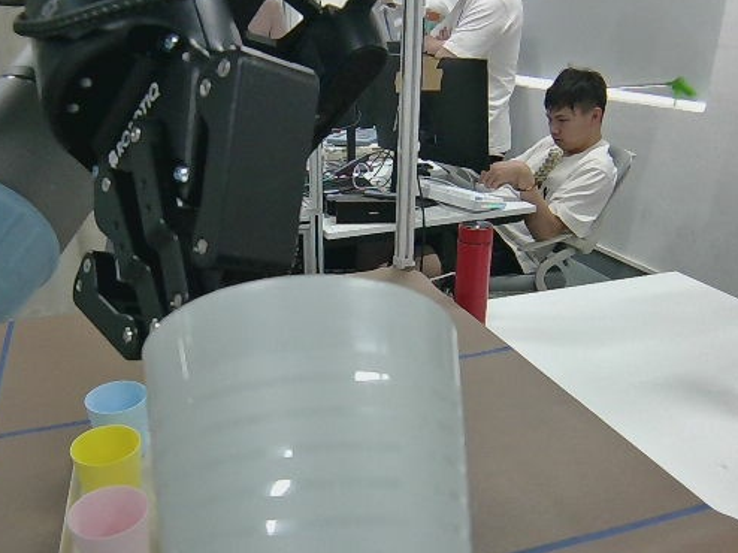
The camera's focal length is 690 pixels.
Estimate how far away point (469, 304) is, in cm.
134.5
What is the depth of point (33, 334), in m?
1.220
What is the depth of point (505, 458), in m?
0.846
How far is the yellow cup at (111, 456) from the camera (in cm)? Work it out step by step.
Physical span ~ 7.2 cm
Opposite edges: (73, 461), (139, 453)
Span in pixels = sqrt((139 - 73)**2 + (461 - 453)**2) = 66 px
Distance from the camera = focal length * physical span / span in pixels = 690 * 7.2 / 66 = 75.3 cm
